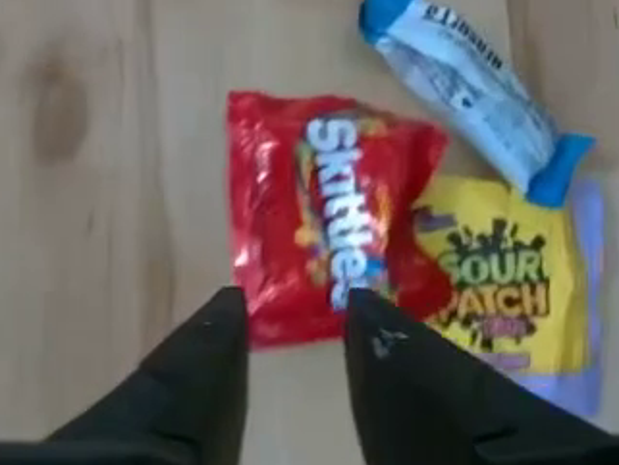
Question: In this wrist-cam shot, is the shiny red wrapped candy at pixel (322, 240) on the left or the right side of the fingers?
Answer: right

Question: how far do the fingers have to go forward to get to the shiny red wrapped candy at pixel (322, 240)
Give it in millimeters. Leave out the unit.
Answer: 81

